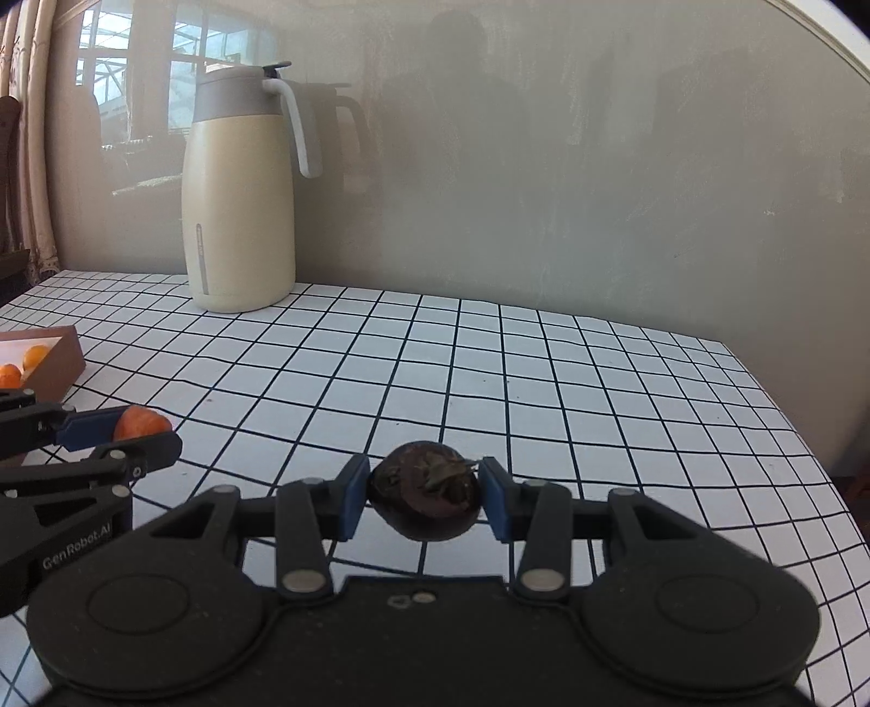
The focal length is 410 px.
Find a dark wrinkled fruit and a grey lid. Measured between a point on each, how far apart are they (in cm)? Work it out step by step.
Dark wrinkled fruit: pixel (424, 489), depth ≈ 12.7 cm
Grey lid: pixel (228, 92), depth ≈ 29.8 cm
Offset across the image ≈ 37.1 cm
Depth offset = 29.8 - 12.7 = 17.1 cm
Straight-line distance = √(offset across the image² + depth offset²) = √(37.1² + 17.1²) = 40.9 cm
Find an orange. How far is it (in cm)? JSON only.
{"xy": [137, 421], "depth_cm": 16.2}
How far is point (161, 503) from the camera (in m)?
0.199
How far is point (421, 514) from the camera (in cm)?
12.3
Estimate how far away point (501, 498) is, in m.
0.103
